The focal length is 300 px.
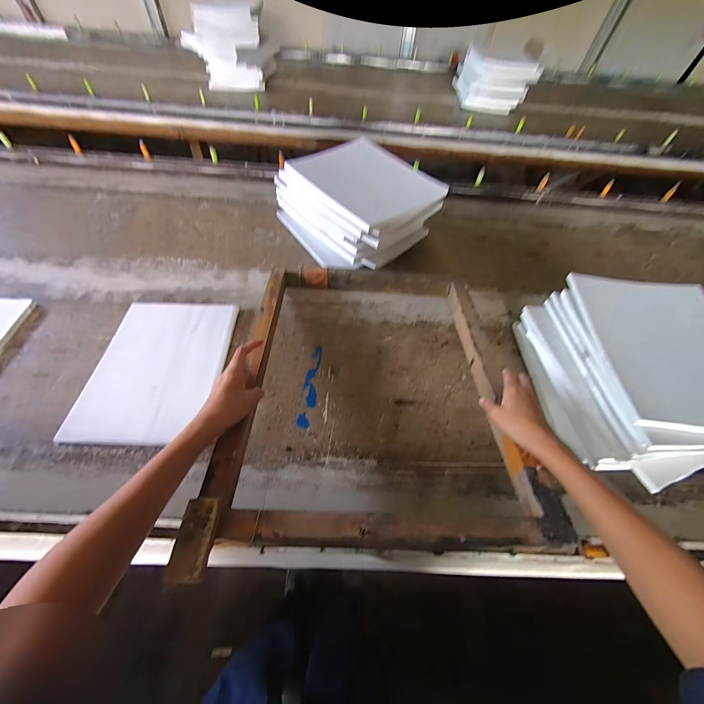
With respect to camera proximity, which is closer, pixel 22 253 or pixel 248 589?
pixel 22 253

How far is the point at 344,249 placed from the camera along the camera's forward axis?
2.024 feet

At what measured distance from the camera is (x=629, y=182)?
1.234m

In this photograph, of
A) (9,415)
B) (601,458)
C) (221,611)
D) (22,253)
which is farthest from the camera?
(221,611)

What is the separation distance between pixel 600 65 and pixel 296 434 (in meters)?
2.695

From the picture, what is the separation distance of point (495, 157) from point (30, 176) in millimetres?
1493

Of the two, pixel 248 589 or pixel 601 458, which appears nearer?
pixel 601 458

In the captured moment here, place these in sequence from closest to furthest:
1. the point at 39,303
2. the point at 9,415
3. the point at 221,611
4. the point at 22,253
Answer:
1. the point at 9,415
2. the point at 39,303
3. the point at 22,253
4. the point at 221,611

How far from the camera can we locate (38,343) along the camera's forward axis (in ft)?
1.783

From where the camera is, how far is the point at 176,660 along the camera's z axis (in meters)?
0.914

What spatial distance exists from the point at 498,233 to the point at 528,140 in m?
0.594

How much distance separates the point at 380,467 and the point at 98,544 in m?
0.330

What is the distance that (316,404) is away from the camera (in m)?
0.511

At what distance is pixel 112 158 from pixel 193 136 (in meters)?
0.421

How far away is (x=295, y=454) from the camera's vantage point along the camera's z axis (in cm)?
46.5

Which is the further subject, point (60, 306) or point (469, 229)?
point (469, 229)

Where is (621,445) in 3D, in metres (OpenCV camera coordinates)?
(0.359, 0.125, 0.406)

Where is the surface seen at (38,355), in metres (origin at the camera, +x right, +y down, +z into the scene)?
(-0.544, 0.006, 0.528)

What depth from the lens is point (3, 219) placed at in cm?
72.6

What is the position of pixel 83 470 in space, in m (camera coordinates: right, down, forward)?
(-0.377, 0.167, 0.430)

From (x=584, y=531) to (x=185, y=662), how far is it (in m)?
1.214

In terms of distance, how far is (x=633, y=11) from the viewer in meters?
1.616

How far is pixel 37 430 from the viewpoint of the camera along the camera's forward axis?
455 mm
